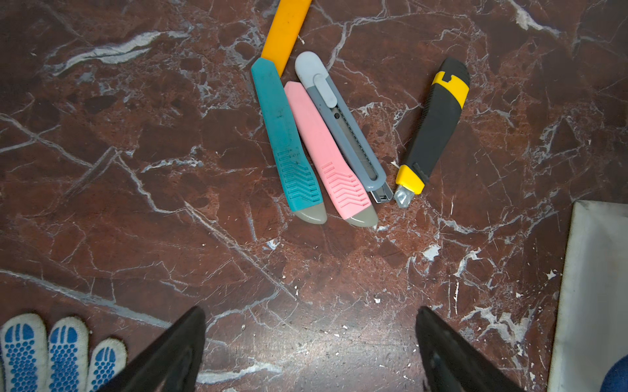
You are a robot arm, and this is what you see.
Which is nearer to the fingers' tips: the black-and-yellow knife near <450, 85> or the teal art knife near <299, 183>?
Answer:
Of the teal art knife near <299, 183> and the black-and-yellow knife near <450, 85>, the fingertips are closer to the teal art knife.
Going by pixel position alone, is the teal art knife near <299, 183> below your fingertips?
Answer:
No.
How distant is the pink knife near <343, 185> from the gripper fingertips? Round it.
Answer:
The Euclidean distance from the gripper fingertips to the pink knife near <343, 185> is 0.14m.
